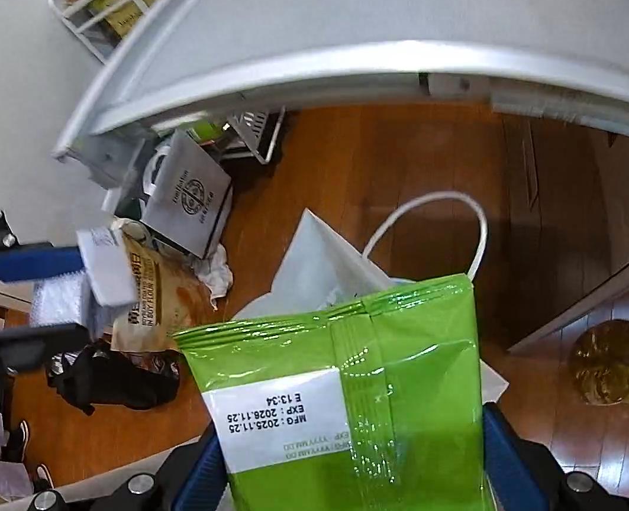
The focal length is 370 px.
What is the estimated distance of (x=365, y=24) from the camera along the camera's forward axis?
15.4 centimetres

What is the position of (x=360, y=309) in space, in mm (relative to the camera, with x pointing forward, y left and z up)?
(103, -13, -15)

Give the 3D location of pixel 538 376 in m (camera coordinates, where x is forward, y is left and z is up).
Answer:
(0.652, -0.486, -0.251)

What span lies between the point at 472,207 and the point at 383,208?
22.4 centimetres

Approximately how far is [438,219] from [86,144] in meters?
0.797

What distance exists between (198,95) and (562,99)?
163 mm

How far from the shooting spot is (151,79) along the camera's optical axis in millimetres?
205

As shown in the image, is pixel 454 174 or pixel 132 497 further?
pixel 454 174

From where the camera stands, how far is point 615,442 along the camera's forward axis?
529 millimetres

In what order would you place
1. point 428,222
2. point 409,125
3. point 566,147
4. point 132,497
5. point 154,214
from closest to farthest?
point 132,497 → point 566,147 → point 154,214 → point 428,222 → point 409,125

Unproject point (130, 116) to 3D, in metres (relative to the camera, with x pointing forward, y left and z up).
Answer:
(0.182, 0.107, 0.084)

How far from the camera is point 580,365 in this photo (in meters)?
0.611

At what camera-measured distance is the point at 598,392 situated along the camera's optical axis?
54.0 centimetres

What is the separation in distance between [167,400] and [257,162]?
0.735 metres

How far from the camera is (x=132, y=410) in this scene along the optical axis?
3.103 feet

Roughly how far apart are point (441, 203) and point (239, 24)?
30.06 inches

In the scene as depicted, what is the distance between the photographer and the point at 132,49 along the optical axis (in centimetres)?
21.7

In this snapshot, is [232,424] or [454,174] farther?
[454,174]

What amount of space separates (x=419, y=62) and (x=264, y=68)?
0.228 ft

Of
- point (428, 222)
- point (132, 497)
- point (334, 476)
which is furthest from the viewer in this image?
point (428, 222)

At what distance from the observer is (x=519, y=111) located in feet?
0.435

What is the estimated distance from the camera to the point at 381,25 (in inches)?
5.94

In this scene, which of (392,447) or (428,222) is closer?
(392,447)
